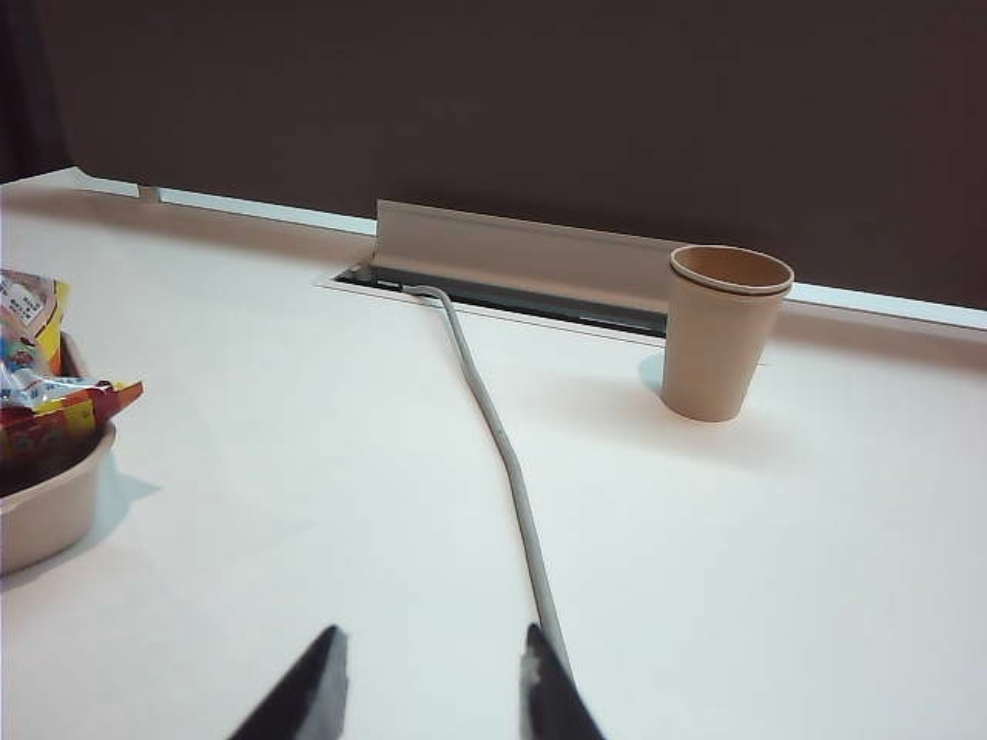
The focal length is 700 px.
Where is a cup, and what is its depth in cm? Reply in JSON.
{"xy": [728, 289], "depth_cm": 40.8}
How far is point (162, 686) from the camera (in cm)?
26.4
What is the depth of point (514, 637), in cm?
29.3
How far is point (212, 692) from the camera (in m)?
0.262
